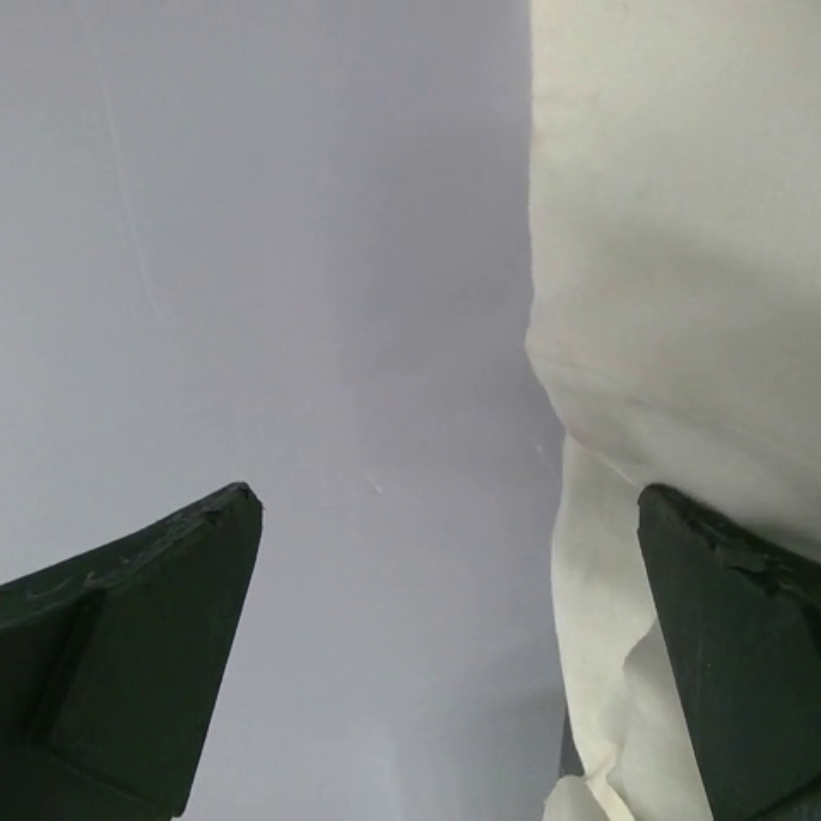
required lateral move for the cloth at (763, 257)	right
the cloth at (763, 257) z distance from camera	4.6 inches
